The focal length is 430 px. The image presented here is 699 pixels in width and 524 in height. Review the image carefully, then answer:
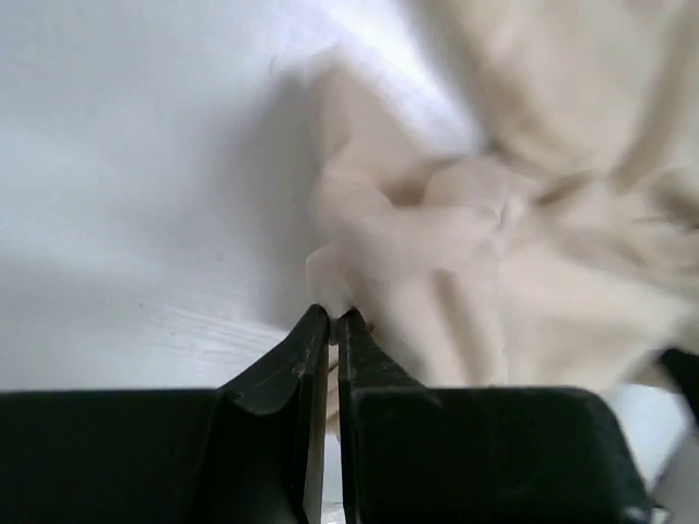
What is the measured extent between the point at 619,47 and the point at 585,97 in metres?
0.05

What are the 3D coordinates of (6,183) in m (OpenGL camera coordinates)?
(-0.161, 0.039, -0.196)

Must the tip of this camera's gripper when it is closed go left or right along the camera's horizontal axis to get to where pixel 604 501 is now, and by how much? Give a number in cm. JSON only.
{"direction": "right", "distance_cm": 2.3}

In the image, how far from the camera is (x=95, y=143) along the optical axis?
206 mm

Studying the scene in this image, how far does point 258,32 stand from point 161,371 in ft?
0.66

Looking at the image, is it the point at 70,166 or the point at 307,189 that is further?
the point at 307,189

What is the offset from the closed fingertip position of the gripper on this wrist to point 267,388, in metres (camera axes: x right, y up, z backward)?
(-0.010, -0.006, 0.072)

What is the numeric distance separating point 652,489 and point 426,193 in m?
0.65

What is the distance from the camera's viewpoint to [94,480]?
0.098ft

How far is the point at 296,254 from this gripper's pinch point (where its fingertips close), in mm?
123

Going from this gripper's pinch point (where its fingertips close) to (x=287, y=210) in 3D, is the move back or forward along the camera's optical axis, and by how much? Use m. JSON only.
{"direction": "forward", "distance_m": 0.108}

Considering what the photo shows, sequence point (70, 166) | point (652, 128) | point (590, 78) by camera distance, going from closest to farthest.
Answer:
point (70, 166) < point (590, 78) < point (652, 128)

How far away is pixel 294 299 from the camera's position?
27.4cm

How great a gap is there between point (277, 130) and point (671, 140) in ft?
1.01

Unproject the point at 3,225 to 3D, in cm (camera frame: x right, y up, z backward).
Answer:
(-16.6, 2.0, -20.1)

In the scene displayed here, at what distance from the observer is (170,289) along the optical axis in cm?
24.4

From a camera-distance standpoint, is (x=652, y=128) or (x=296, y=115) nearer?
(x=296, y=115)

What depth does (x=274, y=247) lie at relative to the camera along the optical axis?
0.26 meters

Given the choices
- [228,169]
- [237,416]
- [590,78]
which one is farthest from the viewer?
[590,78]

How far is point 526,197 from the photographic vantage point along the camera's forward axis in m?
0.31

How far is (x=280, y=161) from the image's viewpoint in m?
0.25

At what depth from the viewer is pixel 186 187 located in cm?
22.9

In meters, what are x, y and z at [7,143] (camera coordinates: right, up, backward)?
(-0.157, 0.057, -0.192)

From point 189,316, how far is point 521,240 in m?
0.23

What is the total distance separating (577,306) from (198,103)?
31.5cm

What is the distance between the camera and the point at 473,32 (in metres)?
0.26

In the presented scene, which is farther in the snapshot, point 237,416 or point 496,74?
point 496,74
